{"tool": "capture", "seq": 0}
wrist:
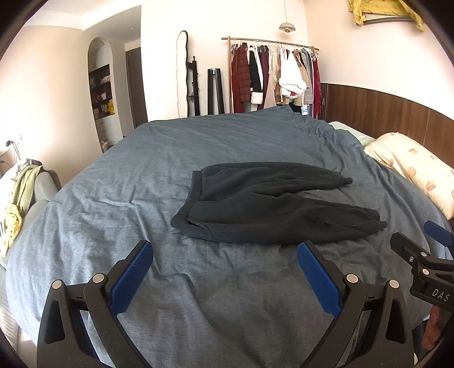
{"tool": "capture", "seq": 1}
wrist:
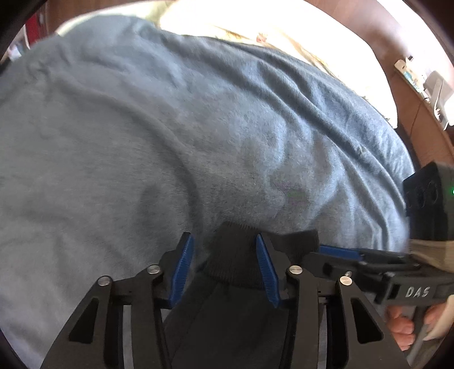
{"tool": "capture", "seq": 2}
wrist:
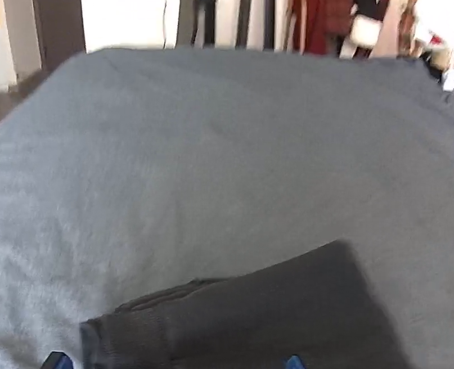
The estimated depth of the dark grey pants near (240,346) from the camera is 9 inches.
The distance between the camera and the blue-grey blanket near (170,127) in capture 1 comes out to 6 inches.
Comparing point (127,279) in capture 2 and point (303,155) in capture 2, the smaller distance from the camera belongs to point (127,279) in capture 2.
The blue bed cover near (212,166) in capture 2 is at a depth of 20 inches.
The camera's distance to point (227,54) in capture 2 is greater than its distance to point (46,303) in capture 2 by 35 inches.
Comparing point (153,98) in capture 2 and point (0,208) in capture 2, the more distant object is point (153,98) in capture 2.
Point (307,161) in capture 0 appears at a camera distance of 25 inches.
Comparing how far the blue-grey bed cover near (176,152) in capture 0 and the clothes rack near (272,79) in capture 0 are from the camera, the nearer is the blue-grey bed cover.
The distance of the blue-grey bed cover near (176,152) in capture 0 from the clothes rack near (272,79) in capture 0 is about 49 inches.
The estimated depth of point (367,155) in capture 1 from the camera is 8 inches.
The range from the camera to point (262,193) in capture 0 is 17 inches.
